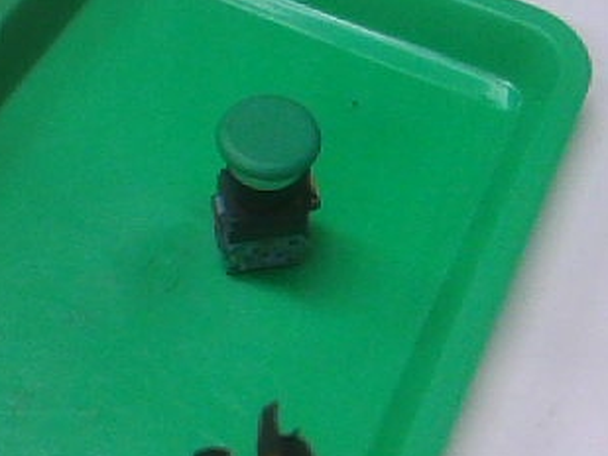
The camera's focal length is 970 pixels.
In this image, is point (x=185, y=287) over 810 millimetres away from the camera? Answer yes or no.
=> No
How far is point (x=422, y=268) from me, looking through this camera? Spell it out.
=> Four hundred fifteen millimetres
Depth-wise, which is further back, point (x=518, y=346) or point (x=193, y=14)?
=> Point (x=193, y=14)
How far away does point (x=130, y=346) sit from the point where this was shot? Spell it out.
=> Three hundred eighty millimetres
I need to know: is point (x=571, y=287) over 900 millimetres from the camera? Answer yes or no.
=> No
